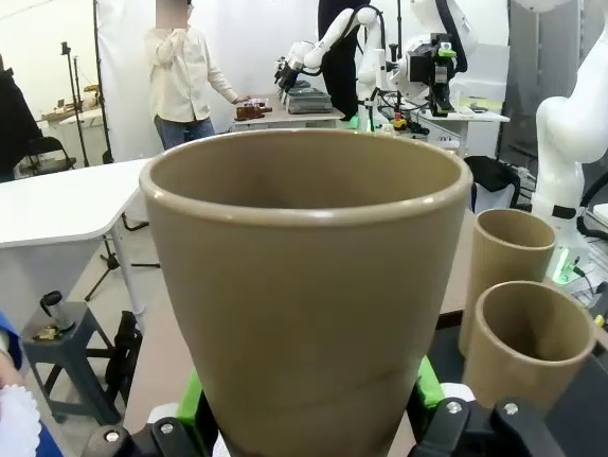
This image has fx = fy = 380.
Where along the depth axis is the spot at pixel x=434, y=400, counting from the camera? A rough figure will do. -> 0.10 metres
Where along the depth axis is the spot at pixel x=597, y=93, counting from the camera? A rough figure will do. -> 0.53 metres
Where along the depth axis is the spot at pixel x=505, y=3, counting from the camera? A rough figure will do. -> 2.65 metres
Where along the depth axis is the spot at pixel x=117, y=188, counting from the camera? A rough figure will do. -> 1.00 metres
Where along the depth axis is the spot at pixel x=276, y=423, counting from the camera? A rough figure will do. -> 0.08 metres
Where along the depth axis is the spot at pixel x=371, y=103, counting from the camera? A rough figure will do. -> 2.04 metres
